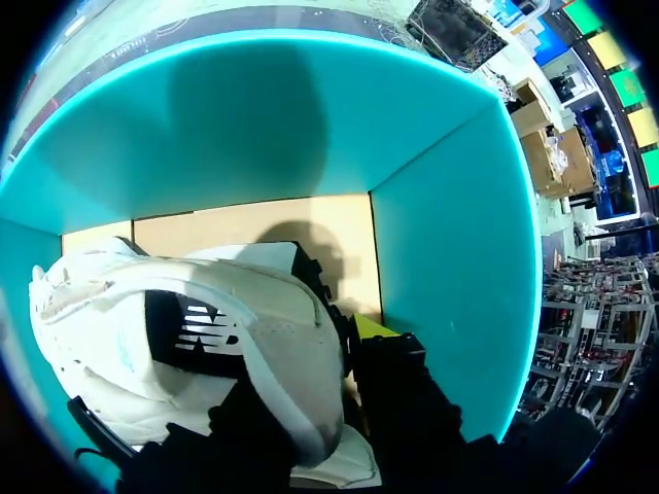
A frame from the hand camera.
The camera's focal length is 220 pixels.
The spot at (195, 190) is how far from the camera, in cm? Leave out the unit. 11
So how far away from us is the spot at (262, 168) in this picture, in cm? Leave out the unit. 10
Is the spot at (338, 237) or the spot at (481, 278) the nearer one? spot at (481, 278)
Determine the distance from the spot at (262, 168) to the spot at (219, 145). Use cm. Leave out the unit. 3
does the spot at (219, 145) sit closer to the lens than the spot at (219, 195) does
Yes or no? yes
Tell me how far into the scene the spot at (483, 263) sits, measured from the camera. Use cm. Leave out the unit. 8
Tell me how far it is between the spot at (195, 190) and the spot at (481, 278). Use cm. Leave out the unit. 16
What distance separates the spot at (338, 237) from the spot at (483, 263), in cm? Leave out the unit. 11
